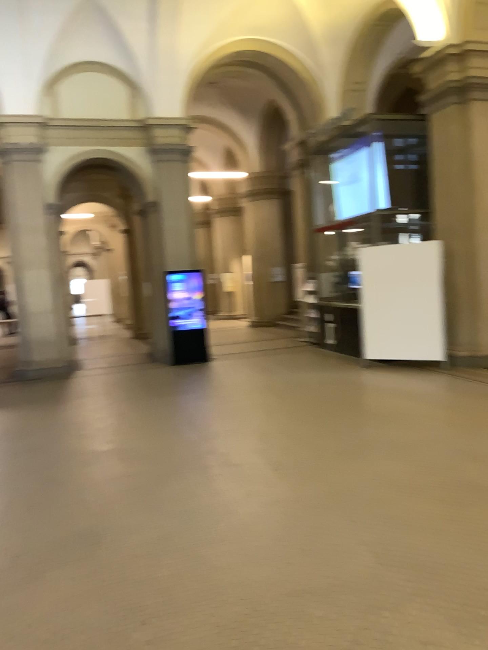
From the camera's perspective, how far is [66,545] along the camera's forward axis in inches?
133

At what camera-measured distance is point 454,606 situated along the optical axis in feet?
8.21

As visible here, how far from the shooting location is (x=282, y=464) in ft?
14.6

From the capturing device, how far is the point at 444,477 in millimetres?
4000

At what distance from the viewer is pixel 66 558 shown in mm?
3209

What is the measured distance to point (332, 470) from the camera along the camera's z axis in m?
4.26

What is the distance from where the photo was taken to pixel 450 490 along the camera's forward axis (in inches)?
149

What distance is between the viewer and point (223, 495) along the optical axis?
12.9ft

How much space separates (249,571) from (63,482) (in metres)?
2.11

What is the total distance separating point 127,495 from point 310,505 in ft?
4.54

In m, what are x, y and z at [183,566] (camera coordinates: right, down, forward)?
(-0.33, 1.38, 3.01)

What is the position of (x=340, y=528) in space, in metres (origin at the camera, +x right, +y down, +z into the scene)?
(0.60, 1.28, 3.32)

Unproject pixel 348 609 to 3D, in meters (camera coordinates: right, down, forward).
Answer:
(0.49, 1.36, 2.54)

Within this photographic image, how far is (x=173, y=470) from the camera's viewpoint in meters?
4.53
